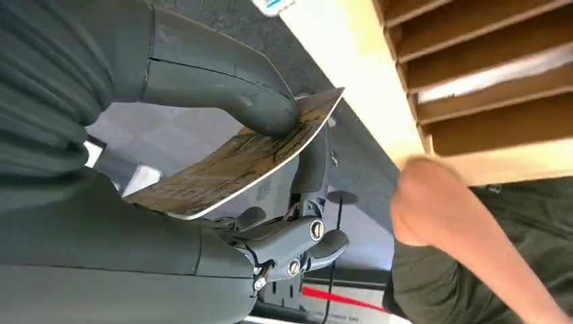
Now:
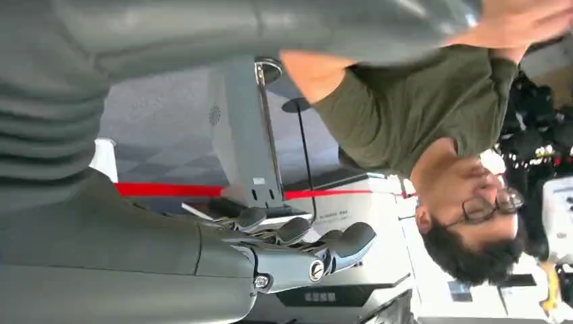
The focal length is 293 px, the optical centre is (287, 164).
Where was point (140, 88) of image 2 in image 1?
[205, 139]
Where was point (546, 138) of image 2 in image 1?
out of view
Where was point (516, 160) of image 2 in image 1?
out of view
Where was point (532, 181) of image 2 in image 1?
out of view
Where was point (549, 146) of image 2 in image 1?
out of view
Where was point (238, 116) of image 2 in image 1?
[285, 199]
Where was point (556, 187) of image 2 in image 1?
out of view
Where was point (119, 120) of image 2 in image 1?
[176, 158]
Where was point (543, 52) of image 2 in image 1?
out of view
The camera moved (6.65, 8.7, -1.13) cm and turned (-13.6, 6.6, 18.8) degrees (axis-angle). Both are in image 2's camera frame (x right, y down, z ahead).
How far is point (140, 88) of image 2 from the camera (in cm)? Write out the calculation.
Same point in image 1: (205, 139)
Lens distortion: small
Without the rotation = (205, 139) rotated by (13.6, -6.6, -18.8) degrees = (148, 101)
Disparity in y = 101 - 88 = 13 px
Pixels from centre = 101 - 164 = -63 px
Depth = (focal length · move down - pixels from centre · move ahead) / disparity = (293 · 8.7 - (-63) · (-1.13)) / 13 = (2549.1 - 71.19) / 13 = 2477.91 / 13 = 190.6 cm
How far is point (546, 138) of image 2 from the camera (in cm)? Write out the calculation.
Same point in image 1: out of view, so can't triangulate
Depth ≈ 146.2 cm
